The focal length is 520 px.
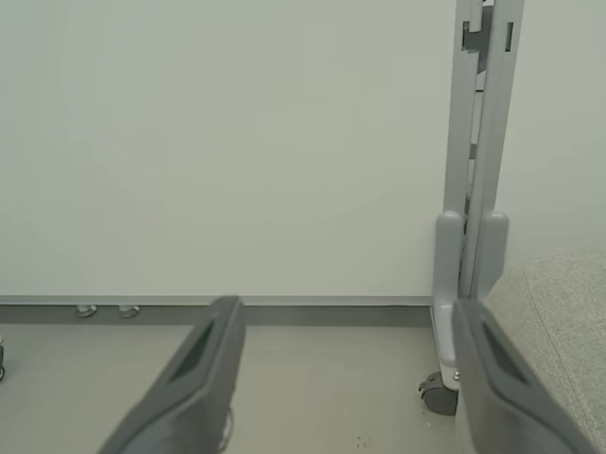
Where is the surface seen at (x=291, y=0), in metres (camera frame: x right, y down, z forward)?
(-0.013, -0.293, 0.726)

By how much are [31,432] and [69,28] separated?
60.7 cm

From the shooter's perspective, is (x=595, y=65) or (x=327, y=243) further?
(x=327, y=243)

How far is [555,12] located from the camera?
0.683 metres

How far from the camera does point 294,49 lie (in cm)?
75.1

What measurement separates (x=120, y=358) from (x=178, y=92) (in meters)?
0.480

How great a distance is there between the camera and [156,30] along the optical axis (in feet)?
2.506

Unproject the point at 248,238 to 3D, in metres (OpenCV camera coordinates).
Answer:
(-0.089, 0.019, 0.883)

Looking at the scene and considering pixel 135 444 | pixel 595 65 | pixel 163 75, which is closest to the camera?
pixel 135 444

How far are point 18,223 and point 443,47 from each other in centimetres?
74.9

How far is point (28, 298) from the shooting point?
100.4cm

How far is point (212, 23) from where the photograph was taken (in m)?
0.752

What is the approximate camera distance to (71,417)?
0.816m

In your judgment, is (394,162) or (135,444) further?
(394,162)

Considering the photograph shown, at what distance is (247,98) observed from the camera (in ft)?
2.579

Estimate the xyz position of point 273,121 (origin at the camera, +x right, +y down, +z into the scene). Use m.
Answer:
(-0.041, -0.153, 0.796)

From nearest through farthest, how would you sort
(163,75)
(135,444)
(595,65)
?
(135,444), (595,65), (163,75)

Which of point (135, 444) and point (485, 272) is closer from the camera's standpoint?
point (135, 444)

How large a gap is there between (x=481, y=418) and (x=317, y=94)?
0.722m

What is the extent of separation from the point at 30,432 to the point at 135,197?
41.2 centimetres

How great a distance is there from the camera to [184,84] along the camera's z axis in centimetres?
79.1

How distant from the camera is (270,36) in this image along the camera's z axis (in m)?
0.748

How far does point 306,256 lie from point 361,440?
32.0cm
